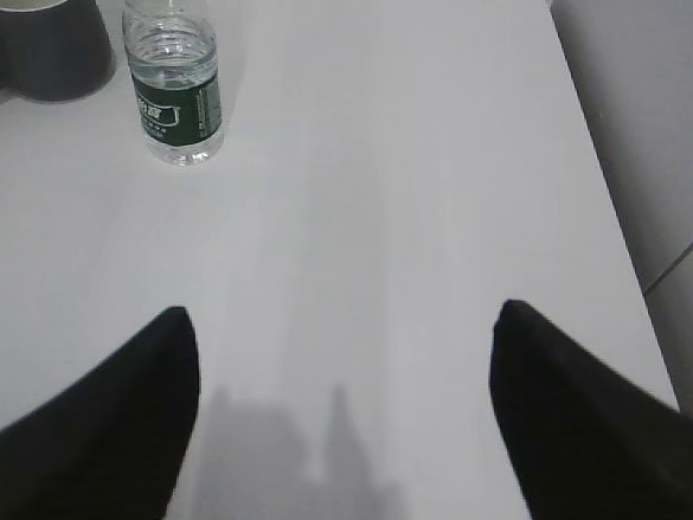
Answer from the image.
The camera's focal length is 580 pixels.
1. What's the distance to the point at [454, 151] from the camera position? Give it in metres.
0.515 m, roughly.
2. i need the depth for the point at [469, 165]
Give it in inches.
Estimated at 19.9 in.
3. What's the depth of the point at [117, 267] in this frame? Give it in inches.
It's 16.2 in away.
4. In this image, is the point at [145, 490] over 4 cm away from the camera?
Yes
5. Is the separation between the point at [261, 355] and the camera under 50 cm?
Yes
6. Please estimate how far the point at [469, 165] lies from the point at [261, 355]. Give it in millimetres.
251 mm
